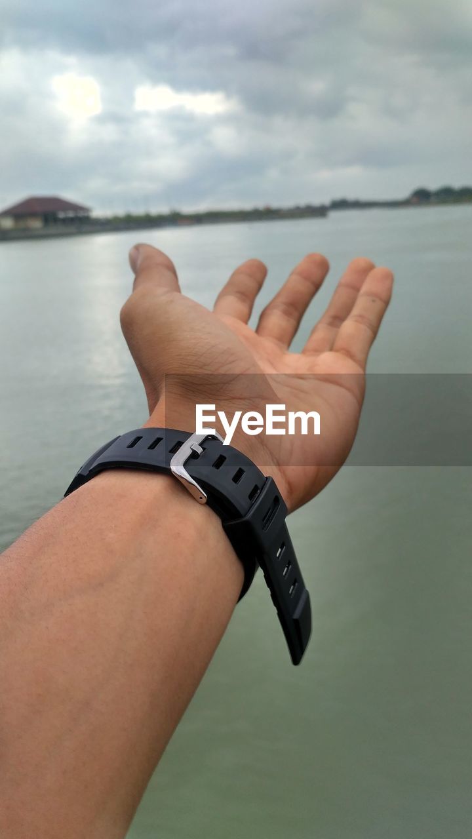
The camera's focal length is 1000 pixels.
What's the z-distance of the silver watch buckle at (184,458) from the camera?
41.8 centimeters

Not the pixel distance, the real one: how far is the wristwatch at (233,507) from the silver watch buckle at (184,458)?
2.9 centimeters

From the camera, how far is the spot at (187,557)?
40.4 centimeters

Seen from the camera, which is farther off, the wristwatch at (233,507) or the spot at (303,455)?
the spot at (303,455)

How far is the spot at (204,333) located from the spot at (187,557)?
14.4 centimeters

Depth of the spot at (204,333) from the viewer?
50.9 centimeters

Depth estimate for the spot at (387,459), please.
62.4 centimeters

